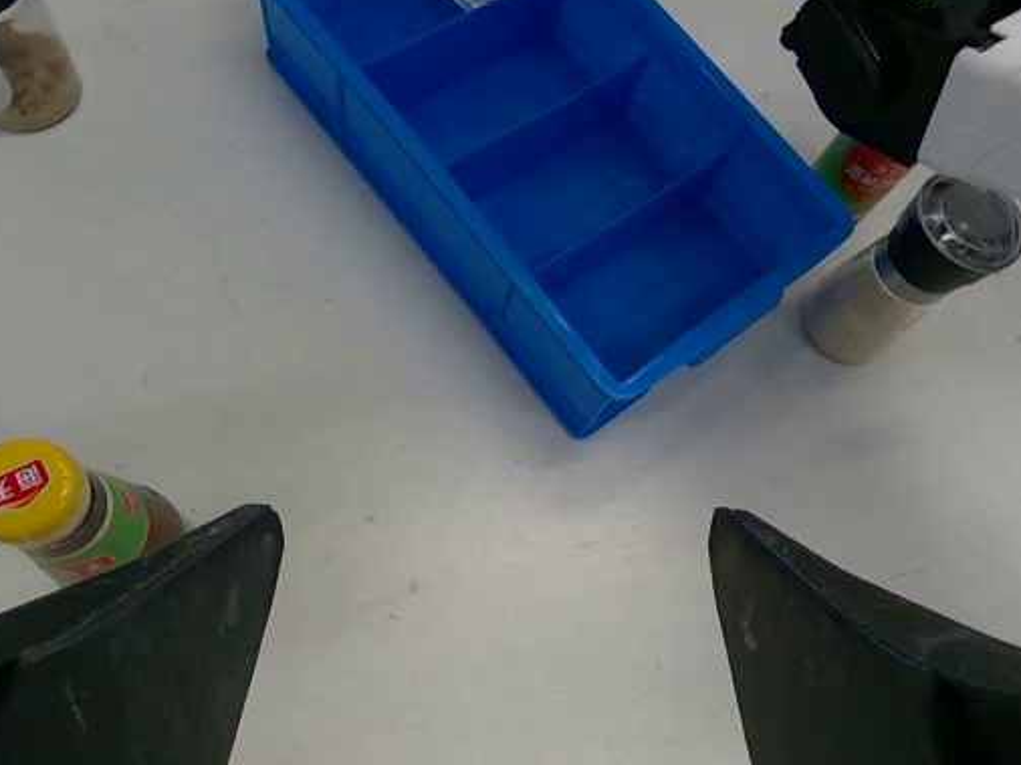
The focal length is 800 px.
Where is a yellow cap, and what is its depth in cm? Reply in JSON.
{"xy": [25, 489], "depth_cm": 23.9}
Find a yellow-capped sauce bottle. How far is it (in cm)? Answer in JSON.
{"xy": [79, 519], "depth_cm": 25.4}
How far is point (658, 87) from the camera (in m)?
0.517
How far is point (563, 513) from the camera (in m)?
0.466
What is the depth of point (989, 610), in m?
0.493
